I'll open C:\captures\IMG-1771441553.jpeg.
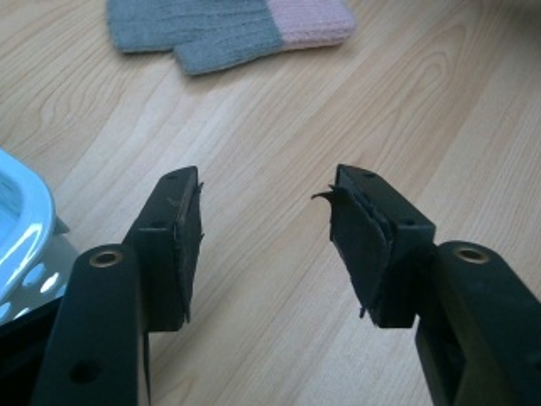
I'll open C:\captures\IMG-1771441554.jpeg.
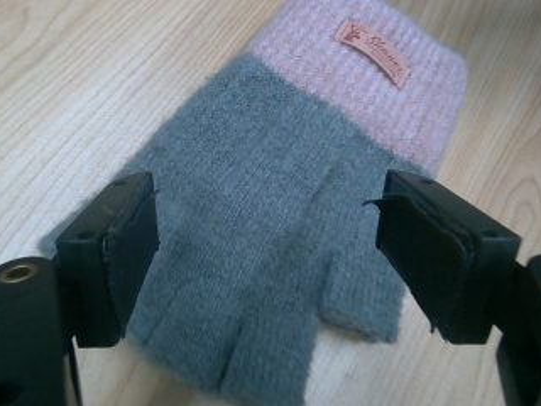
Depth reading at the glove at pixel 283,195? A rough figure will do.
Approx. 136 mm.

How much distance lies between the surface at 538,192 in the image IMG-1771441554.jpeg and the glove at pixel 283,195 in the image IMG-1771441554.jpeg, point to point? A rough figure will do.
Approx. 133 mm.

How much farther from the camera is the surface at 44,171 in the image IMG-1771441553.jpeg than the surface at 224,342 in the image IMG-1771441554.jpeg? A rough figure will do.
67 mm.

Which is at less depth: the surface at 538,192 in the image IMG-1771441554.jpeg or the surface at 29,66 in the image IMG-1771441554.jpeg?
The surface at 29,66 in the image IMG-1771441554.jpeg.

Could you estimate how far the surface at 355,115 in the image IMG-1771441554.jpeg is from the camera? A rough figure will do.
Approx. 135 mm.

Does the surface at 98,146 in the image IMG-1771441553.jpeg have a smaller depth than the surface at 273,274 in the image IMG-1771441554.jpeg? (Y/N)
N.

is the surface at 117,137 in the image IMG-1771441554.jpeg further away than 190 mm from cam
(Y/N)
N.

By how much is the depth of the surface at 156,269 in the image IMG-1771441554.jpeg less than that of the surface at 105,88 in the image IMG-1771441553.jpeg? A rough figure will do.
99 mm.

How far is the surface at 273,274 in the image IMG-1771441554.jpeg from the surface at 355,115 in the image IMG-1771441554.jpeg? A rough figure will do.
Approx. 64 mm.

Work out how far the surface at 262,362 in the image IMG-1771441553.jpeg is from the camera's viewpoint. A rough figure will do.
Approx. 163 mm.

